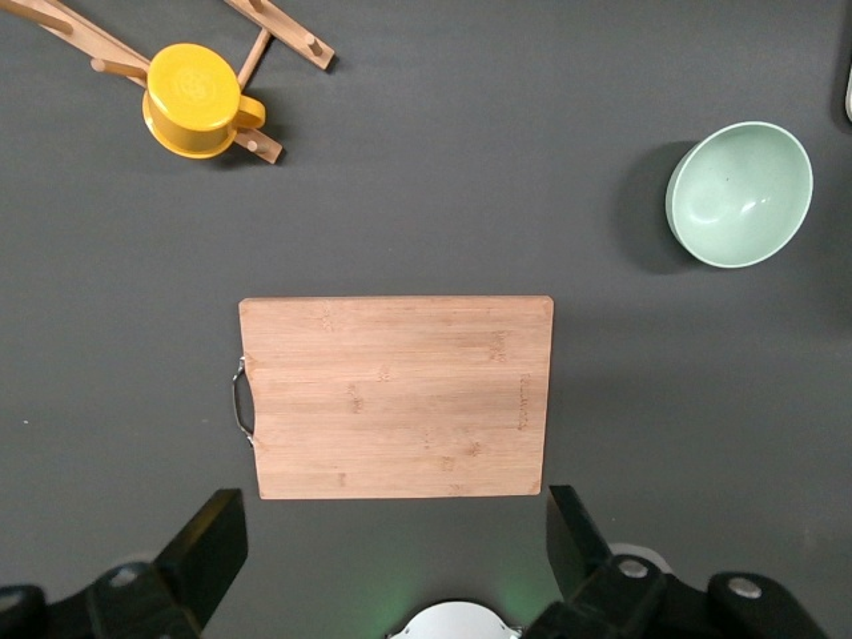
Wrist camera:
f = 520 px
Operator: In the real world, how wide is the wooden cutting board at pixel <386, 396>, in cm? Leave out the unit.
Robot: 32.4
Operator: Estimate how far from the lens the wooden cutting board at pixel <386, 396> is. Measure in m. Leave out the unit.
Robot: 0.571
